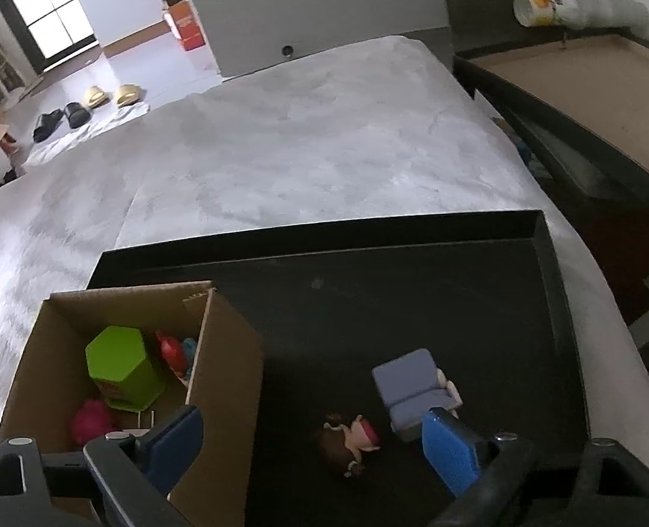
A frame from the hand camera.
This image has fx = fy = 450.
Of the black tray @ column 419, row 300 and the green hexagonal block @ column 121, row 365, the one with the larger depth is the black tray.
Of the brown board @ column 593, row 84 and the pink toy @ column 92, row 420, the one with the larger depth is the brown board.
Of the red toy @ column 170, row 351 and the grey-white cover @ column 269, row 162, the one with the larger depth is the grey-white cover.
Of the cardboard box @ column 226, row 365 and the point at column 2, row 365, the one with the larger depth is the point at column 2, row 365.
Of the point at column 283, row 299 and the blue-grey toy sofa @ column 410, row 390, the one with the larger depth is the point at column 283, row 299.
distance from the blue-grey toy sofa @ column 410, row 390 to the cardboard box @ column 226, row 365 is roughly 10.8 cm
